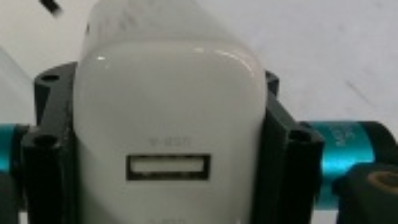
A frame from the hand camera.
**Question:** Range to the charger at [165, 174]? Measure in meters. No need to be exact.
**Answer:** I'd say 0.09 meters.

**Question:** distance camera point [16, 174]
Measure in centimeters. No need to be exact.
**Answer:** Estimated at 8 centimeters.

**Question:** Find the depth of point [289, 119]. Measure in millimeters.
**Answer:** The depth is 93 millimeters.

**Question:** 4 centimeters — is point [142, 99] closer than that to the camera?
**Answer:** No.

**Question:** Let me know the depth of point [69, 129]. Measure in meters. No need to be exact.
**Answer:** Looks like 0.09 meters.

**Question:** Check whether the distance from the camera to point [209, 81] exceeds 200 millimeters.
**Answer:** No.

